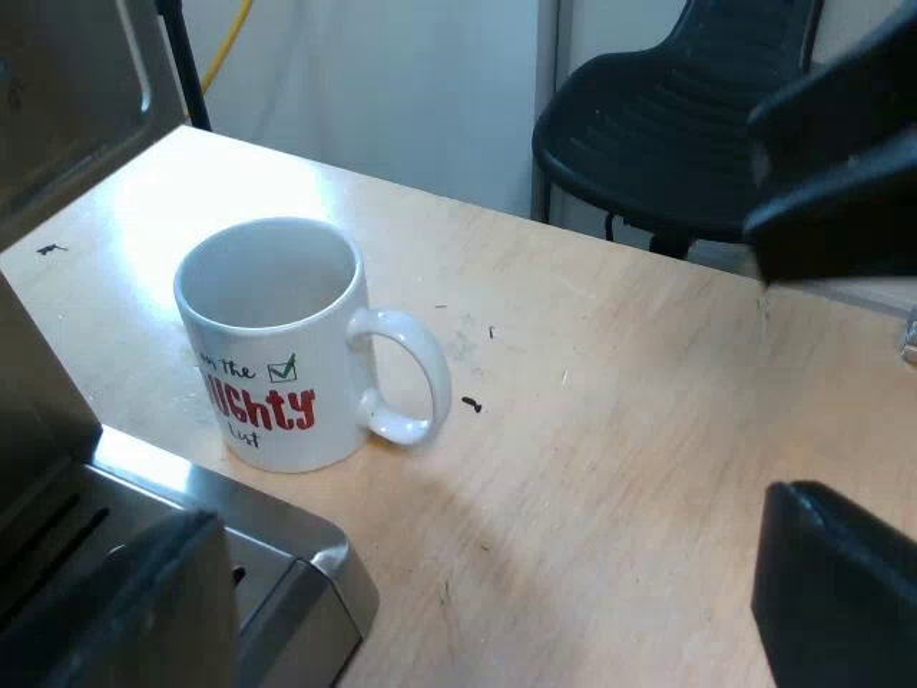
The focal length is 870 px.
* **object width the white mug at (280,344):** 92 mm
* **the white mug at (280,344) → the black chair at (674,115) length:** 745 mm
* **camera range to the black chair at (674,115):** 976 mm
